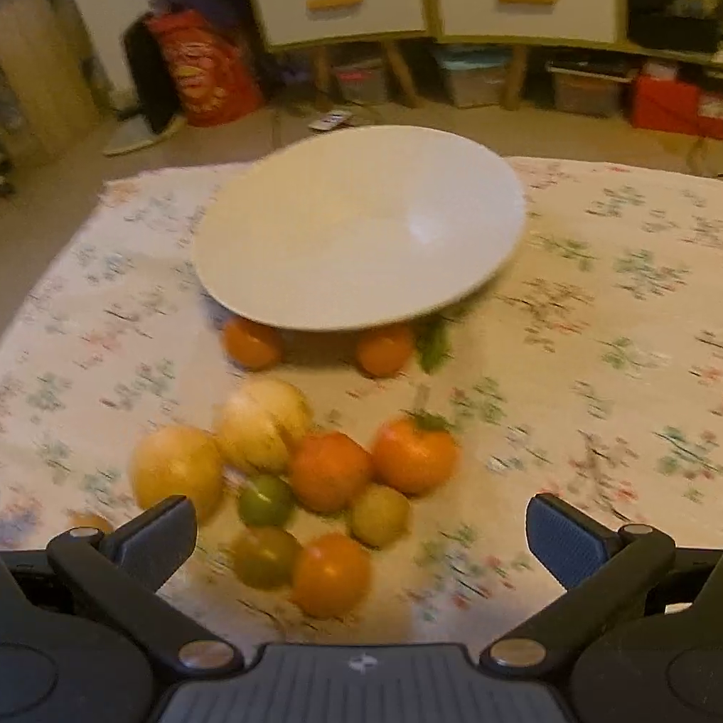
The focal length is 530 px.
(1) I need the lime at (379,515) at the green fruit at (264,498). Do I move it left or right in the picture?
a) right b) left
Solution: b
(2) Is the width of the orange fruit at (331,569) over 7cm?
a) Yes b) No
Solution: b
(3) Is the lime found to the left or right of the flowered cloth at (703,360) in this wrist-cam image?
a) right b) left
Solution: b
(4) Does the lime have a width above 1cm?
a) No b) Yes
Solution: b
